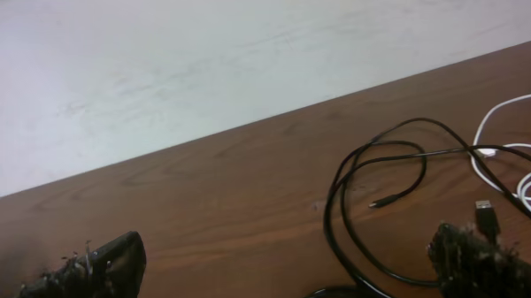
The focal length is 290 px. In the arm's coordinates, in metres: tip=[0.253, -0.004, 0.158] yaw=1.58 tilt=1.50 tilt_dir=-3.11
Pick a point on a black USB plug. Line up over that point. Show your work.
Black USB plug: at (487, 218)
Spot straight below the gripper: below the picture
Gap right in the picture ≈ 0.154 m
Gap up in the picture ≈ 0.138 m
Picture right, in the arm's axes = (cos(yaw), sin(yaw)) = (cos(1.58), sin(1.58)) = (-0.009, 1.000)
Picture up, in the arm's axes = (-sin(yaw), cos(yaw)) = (-1.000, -0.009)
Move = gap right × picture right + gap up × picture up = 0.154 × (-0.009, 1.000) + 0.138 × (-1.000, -0.009) = (-0.139, 0.153) m
New position = tip + move = (0.253, -0.004) + (-0.139, 0.153) = (0.114, 0.149) m
Length of the move = √((-0.139)² + 0.153²) = 0.207 m
Already lined up (within 0.02 m)? 0.207 ≥ 0.02, so no
